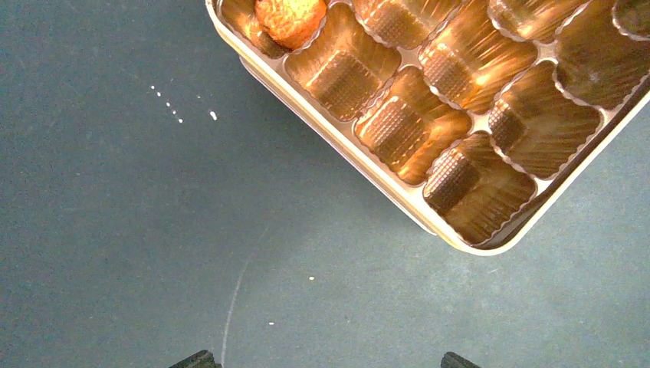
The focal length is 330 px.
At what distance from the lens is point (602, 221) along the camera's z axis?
0.203 metres

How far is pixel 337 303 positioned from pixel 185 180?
0.392 ft

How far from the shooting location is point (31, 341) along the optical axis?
0.208 m

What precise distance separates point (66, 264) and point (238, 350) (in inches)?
4.72

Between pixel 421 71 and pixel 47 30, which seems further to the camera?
pixel 47 30

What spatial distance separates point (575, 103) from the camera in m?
0.159

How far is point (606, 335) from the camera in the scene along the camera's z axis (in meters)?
0.205

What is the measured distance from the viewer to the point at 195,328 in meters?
0.206

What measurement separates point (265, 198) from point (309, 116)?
2.86 inches

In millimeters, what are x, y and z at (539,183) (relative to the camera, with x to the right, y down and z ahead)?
(98, -1, 153)

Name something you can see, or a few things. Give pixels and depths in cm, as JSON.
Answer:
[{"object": "tin", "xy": [398, 192], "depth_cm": 15.0}, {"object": "corner cup", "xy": [479, 192], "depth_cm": 19.1}]

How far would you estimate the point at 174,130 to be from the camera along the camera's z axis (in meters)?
0.202

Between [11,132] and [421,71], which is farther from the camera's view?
[11,132]

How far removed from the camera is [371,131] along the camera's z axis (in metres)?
0.196

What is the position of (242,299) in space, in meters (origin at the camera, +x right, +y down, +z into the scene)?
(-0.053, 0.070, 0.205)

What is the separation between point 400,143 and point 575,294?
144 mm

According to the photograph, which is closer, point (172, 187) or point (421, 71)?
point (421, 71)

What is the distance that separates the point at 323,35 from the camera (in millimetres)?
163
